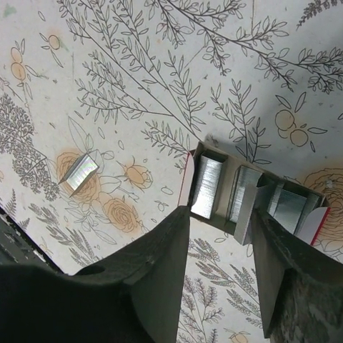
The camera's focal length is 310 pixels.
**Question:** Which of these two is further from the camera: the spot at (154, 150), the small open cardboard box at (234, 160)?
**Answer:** spot at (154, 150)

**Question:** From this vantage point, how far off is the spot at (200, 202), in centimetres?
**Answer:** 16

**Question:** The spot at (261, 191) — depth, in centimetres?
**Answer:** 14

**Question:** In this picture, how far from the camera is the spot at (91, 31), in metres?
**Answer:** 0.17

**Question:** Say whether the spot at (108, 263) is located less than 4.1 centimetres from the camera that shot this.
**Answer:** no

